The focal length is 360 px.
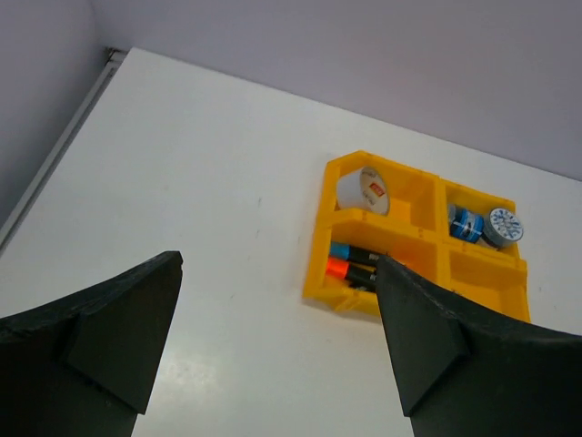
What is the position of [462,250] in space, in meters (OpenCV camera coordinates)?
(0.247, 0.042, 0.513)

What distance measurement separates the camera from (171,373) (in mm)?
422

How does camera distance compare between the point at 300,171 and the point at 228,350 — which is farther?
the point at 300,171

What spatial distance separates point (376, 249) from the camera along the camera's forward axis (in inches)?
21.73

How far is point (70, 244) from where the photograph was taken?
0.466 meters

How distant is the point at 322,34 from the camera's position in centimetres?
59.0

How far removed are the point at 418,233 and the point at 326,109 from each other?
0.326m

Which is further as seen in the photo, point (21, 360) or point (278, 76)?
point (278, 76)

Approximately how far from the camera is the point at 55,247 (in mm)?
460

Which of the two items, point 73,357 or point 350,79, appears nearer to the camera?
point 73,357

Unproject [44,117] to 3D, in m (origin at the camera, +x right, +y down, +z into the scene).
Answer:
(-0.378, -0.159, 0.540)

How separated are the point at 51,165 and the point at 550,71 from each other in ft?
2.657

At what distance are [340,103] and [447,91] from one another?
19.7 centimetres

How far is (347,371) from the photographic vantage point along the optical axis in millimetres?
470

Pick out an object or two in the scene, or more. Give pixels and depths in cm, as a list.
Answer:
- tray (318, 265): 49.1 cm

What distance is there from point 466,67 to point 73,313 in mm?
690

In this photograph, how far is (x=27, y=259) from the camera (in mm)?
445

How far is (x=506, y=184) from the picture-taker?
28.35 inches
